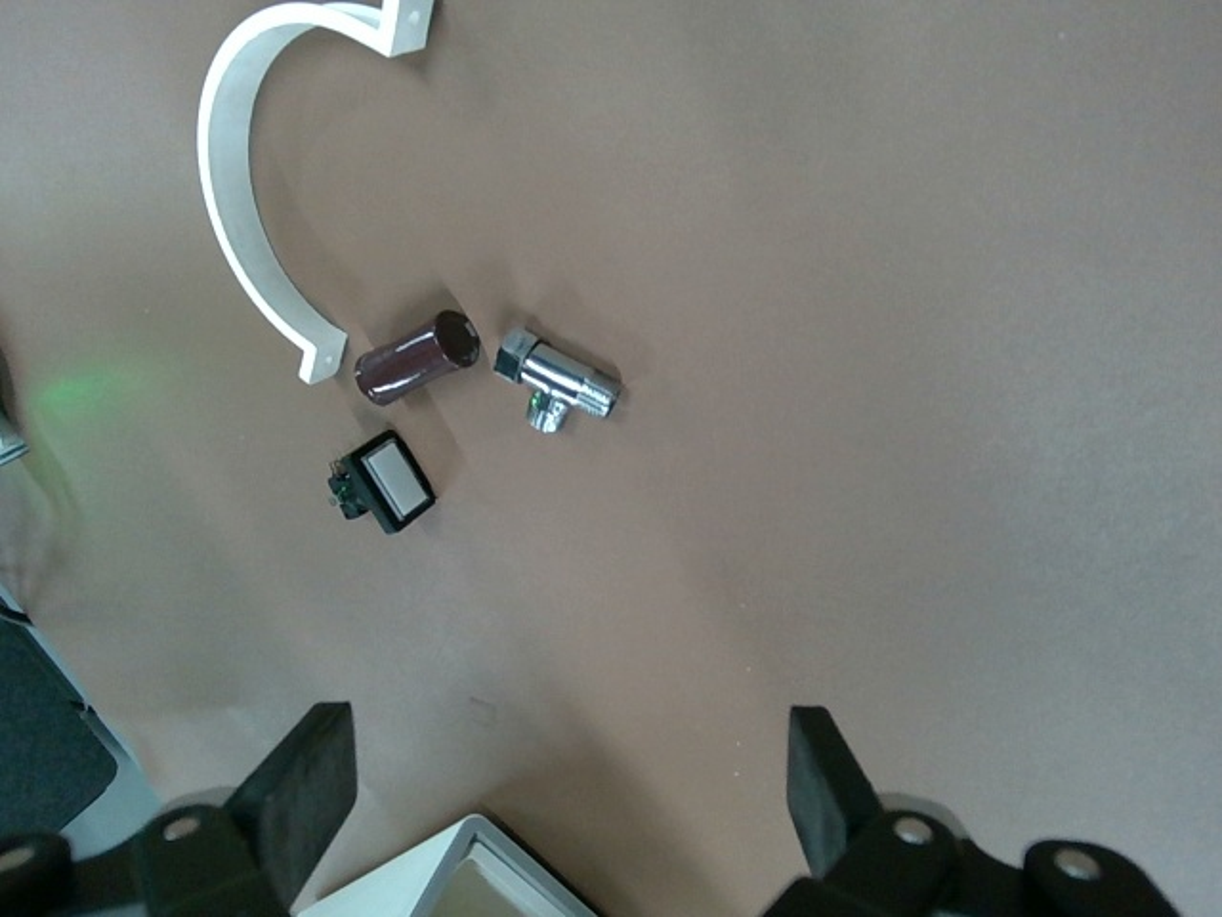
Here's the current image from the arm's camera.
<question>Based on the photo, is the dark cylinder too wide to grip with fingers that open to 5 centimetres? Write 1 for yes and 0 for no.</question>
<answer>0</answer>
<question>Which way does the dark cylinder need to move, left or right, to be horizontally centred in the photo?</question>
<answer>right</answer>
